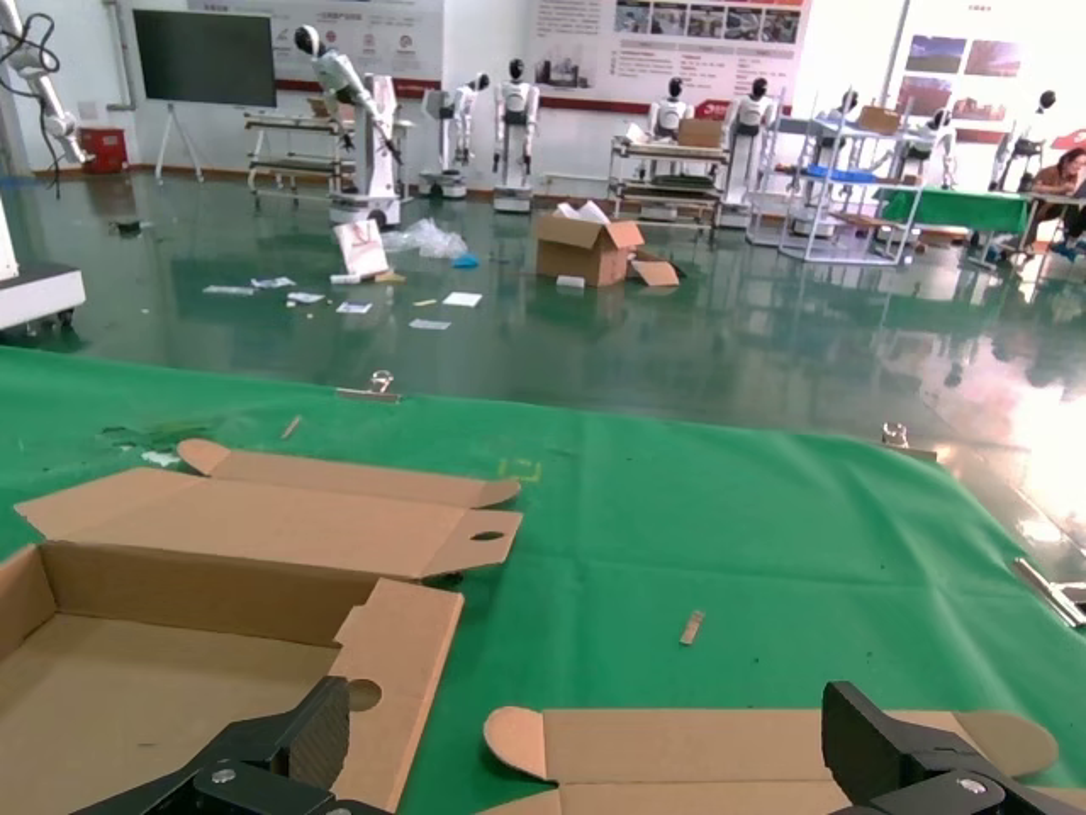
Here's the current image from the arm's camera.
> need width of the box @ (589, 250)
Roughly 0.34 m
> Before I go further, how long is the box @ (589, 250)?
Roughly 0.57 m
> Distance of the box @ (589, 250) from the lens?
Roughly 4.00 m
